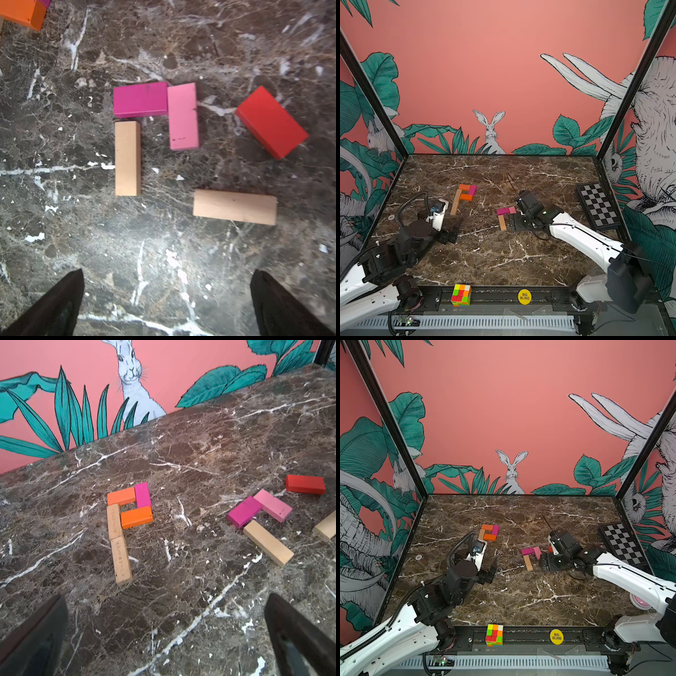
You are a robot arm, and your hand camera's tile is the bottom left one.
Taken left-right from the claw, the five-block letter @ (136, 517) is located 53 mm left.
From the viewpoint of this photo, the five-block letter @ (136, 517) is 390 mm away.
